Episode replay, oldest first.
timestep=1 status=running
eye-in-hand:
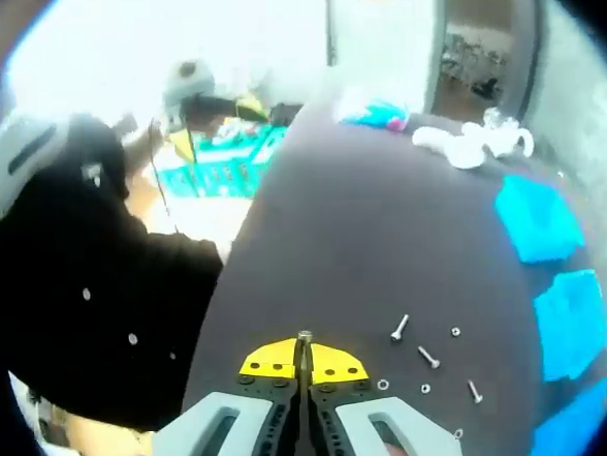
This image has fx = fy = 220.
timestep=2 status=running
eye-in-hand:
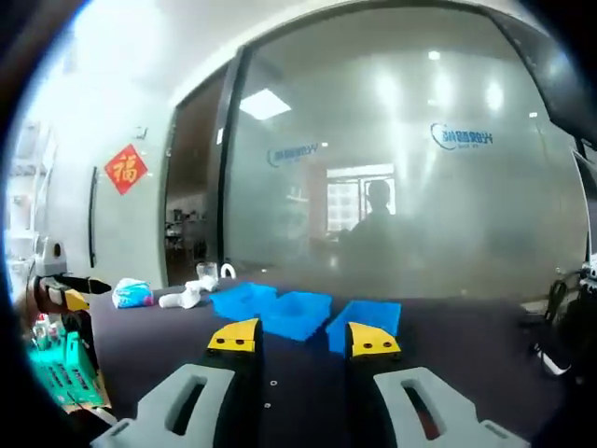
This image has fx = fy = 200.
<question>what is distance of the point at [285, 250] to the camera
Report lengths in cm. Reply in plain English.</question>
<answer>The point at [285, 250] sits 77 centimetres from the camera.</answer>
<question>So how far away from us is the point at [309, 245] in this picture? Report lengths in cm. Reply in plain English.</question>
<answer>From where the picture was taken, the point at [309, 245] is about 72 centimetres away.</answer>
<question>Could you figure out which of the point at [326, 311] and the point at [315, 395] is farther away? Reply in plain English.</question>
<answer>Looking at the point at [326, 311] and the point at [315, 395], the one further back is the point at [326, 311].</answer>
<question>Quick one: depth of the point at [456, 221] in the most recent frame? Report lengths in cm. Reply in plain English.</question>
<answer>From the lens, the point at [456, 221] in the most recent frame is about 48 centimetres away.</answer>
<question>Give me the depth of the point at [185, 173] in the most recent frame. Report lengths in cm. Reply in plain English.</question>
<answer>From the look of it, the point at [185, 173] in the most recent frame is 124 centimetres from the camera.</answer>
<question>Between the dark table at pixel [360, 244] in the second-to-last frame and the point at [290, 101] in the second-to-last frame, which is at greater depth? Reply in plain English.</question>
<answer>Ranking the dark table at pixel [360, 244] in the second-to-last frame and the point at [290, 101] in the second-to-last frame by depth, the farther comes out as the point at [290, 101] in the second-to-last frame.</answer>
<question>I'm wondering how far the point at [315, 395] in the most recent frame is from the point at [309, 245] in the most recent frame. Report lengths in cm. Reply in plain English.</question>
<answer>The point at [309, 245] in the most recent frame and the point at [315, 395] in the most recent frame are 55 centimetres apart.</answer>
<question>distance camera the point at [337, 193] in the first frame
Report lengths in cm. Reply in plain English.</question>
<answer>In camera coordinates, the point at [337, 193] in the first frame has a depth of 27 centimetres.</answer>
